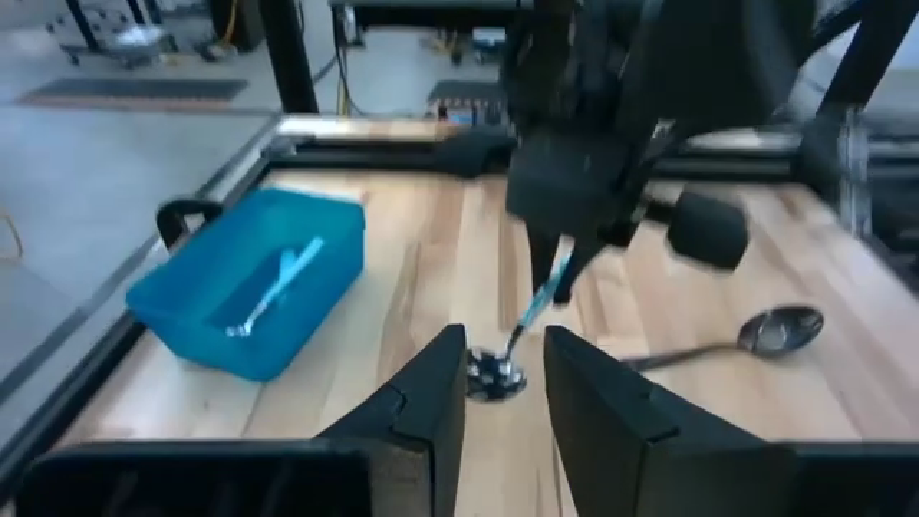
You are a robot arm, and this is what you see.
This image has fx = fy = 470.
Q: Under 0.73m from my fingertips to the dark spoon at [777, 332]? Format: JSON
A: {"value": true}
